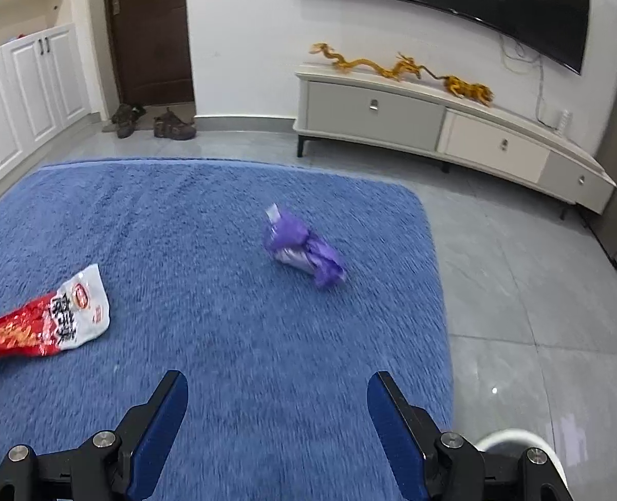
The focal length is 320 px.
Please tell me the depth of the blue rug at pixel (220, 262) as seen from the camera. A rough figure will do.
Roughly 24 cm.
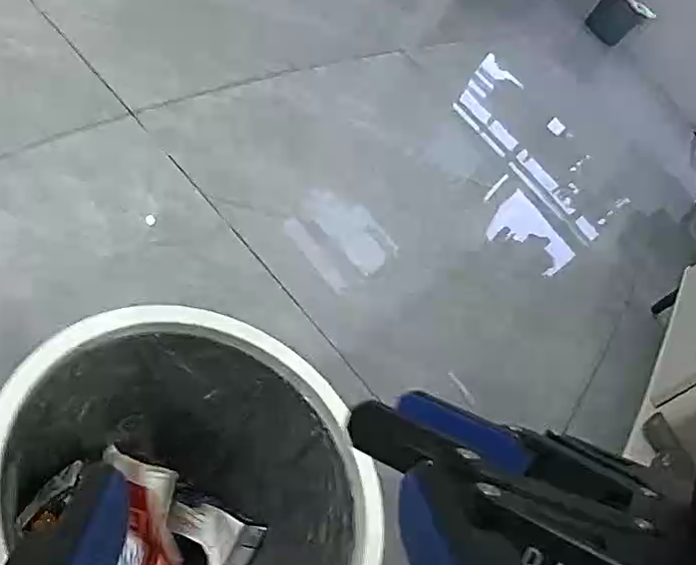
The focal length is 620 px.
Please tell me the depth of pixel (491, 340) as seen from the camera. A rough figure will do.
Roughly 94 cm.
